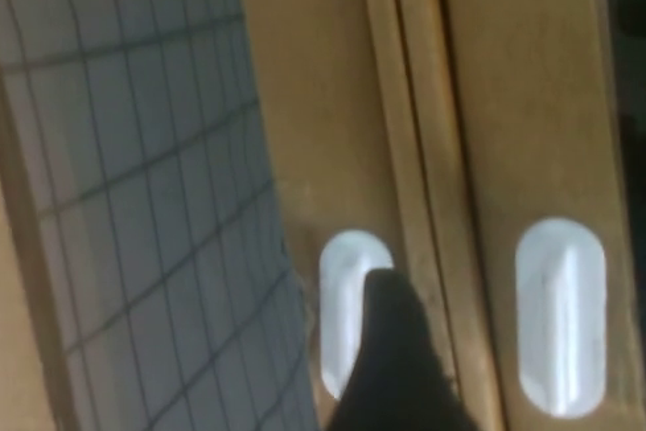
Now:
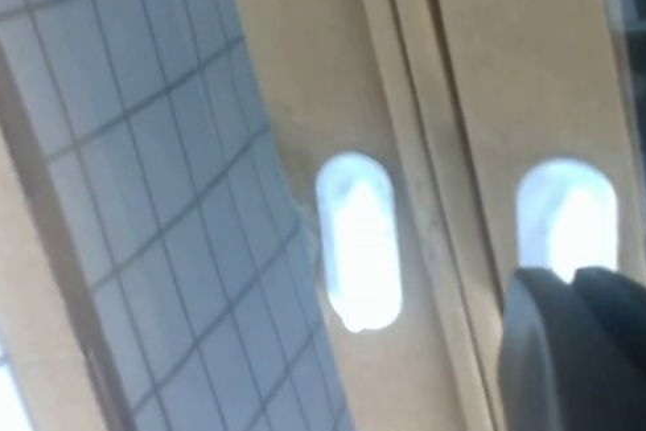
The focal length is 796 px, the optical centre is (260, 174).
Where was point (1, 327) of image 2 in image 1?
out of view
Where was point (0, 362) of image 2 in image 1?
out of view
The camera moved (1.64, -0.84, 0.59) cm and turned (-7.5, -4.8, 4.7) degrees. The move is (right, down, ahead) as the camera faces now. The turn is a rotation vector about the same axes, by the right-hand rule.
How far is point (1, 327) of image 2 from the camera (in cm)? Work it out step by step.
In image 1: out of view, so can't triangulate
Depth ≈ 23.4 cm
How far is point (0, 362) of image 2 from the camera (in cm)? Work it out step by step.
In image 1: out of view, so can't triangulate
Depth ≈ 24.4 cm
